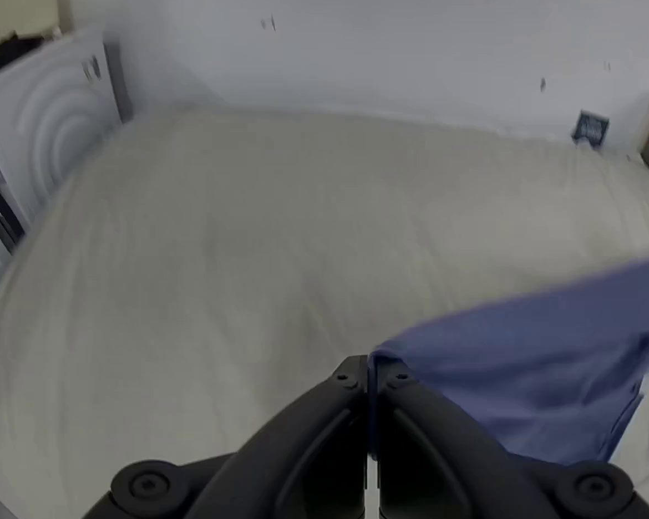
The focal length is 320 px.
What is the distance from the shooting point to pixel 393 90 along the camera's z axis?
92.3 centimetres

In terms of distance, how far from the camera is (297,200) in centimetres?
65.5

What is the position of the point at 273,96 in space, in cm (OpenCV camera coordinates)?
(-19.3, -56.4, 100.1)

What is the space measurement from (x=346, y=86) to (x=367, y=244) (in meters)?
0.663

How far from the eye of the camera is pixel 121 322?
441mm

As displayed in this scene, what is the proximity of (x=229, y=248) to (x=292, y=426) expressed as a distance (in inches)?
20.17

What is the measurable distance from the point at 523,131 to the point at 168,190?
3.805 ft

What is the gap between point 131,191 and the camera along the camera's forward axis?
672mm

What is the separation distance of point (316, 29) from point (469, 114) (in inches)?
23.56

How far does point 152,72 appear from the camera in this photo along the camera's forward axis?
97.1 centimetres

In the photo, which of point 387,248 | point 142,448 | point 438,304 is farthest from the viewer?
point 387,248

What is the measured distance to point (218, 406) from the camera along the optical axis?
1.218 ft

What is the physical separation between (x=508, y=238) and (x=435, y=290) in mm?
233

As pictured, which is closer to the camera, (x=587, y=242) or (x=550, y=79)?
(x=587, y=242)

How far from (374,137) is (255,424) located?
808 millimetres

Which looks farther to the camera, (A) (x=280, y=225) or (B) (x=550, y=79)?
(B) (x=550, y=79)

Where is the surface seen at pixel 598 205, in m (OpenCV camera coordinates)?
(0.791, -0.135, 0.668)

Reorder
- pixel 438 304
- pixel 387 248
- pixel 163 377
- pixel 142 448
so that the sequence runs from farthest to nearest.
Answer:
1. pixel 387 248
2. pixel 438 304
3. pixel 163 377
4. pixel 142 448

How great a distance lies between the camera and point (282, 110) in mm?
1039

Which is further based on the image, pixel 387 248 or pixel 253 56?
pixel 253 56

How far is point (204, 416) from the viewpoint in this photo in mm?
361

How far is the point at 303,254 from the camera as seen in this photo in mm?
548

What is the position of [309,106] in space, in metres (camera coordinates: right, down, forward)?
(-0.063, -0.530, 1.011)
